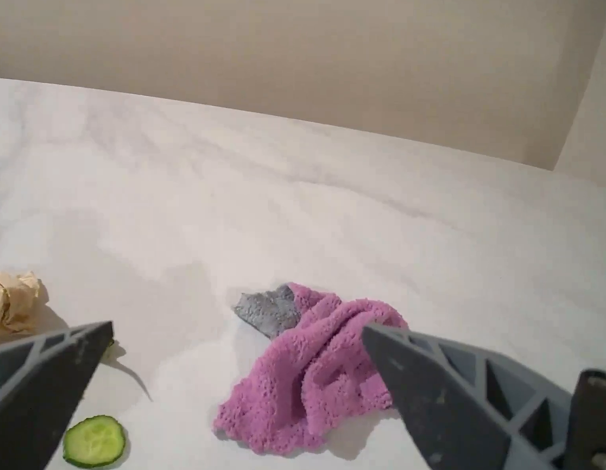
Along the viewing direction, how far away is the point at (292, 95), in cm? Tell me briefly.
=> 92.9 cm from the camera.
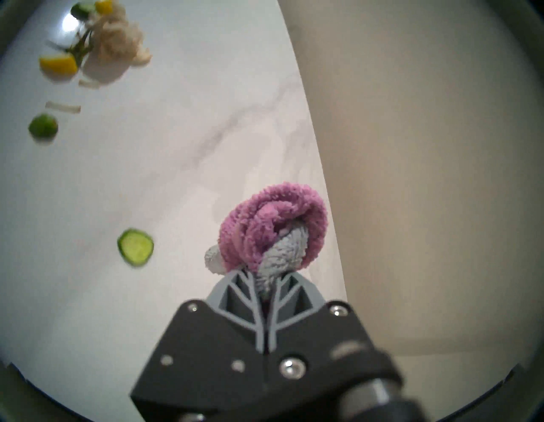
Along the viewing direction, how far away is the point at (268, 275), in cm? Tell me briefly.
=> 9.3 cm from the camera.
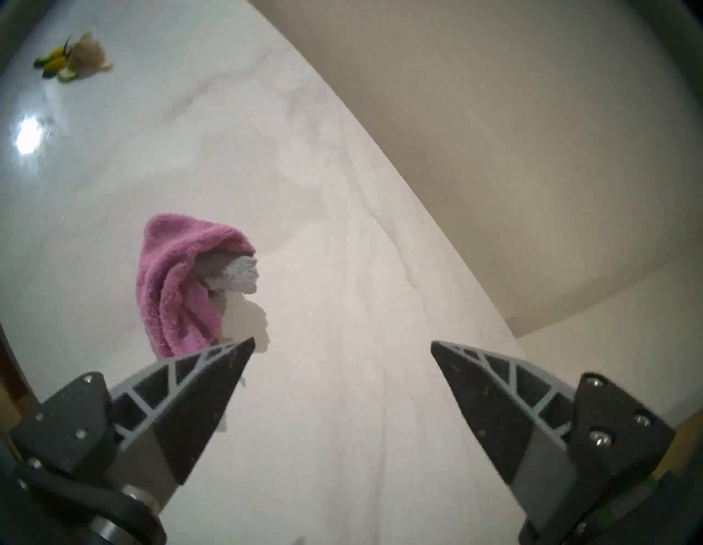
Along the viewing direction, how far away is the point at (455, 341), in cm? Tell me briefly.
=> 53.3 cm from the camera.
